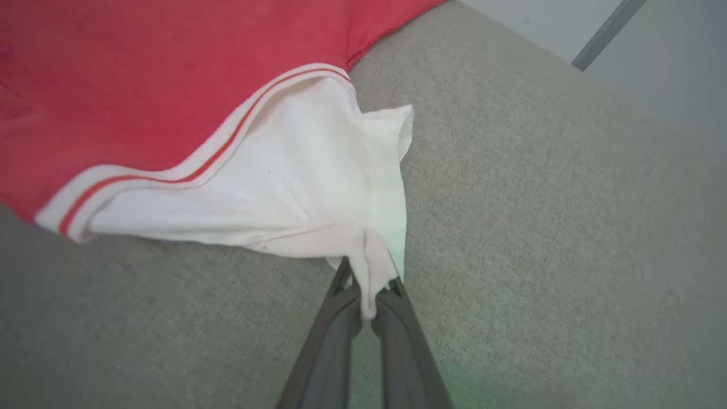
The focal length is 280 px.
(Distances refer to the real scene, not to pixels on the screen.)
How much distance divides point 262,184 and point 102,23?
14.7 cm

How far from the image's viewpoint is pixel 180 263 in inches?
4.71

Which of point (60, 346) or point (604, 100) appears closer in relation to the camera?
point (60, 346)

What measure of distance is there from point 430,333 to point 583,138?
196mm

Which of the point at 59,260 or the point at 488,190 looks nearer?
the point at 59,260

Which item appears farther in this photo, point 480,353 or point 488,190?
point 488,190

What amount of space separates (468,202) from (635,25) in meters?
0.549

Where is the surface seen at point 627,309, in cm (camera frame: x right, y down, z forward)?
(14.5, 4.6, 14.8)

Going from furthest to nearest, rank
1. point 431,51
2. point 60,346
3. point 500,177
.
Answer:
1. point 431,51
2. point 500,177
3. point 60,346

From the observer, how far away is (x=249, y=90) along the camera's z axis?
0.505ft

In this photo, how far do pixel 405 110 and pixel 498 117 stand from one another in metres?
0.077

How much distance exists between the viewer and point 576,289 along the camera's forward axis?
14.6cm

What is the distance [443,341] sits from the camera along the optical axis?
12.4 centimetres

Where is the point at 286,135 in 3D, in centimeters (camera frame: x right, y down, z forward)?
(-4.0, -4.6, 14.4)

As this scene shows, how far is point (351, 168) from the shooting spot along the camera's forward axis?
0.455 feet

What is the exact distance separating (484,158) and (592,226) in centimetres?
7.7

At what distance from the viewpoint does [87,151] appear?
0.120 m

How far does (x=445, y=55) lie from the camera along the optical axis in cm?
21.5

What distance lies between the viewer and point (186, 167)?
0.423ft

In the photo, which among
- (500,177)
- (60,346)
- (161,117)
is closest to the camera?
(60,346)

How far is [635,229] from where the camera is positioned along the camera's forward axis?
0.577ft

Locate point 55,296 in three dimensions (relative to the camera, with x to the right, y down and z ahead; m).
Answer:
(-0.125, 0.029, 0.108)

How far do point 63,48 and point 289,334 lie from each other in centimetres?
19.6
